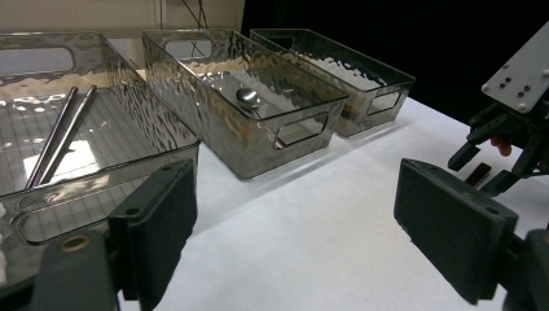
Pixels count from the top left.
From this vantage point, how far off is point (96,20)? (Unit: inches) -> Depth: 42.8 inches.
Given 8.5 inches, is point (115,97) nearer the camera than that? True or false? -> false
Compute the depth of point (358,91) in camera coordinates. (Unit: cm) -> The depth is 36.5 centimeters.
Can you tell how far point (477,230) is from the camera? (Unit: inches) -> It's roughly 2.8 inches from the lens.
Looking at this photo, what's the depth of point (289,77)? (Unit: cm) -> That's 40.6 centimeters.
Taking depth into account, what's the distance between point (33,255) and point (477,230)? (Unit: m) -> It's about 0.230 meters.
